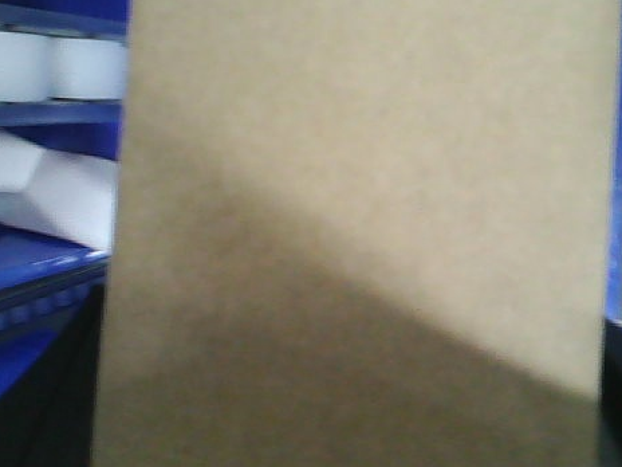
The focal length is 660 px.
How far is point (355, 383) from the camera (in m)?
0.075
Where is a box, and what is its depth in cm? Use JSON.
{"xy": [369, 171], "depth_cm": 7.5}
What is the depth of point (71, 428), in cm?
7.8
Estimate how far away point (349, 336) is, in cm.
7.6
